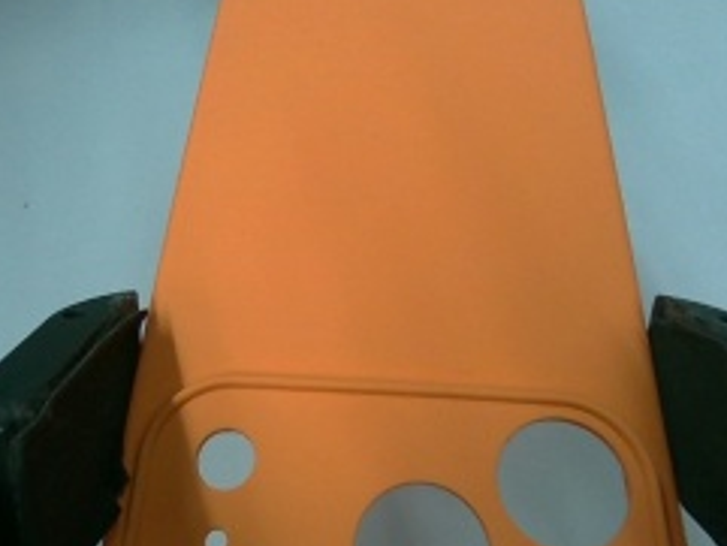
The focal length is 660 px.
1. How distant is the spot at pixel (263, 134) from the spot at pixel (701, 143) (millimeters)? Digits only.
197
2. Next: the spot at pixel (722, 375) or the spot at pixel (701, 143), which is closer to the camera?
spot at pixel (722, 375)
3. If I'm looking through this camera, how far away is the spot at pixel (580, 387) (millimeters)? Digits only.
87
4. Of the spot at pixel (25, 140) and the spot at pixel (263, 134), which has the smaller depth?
spot at pixel (263, 134)
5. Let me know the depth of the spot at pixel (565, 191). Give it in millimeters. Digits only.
103
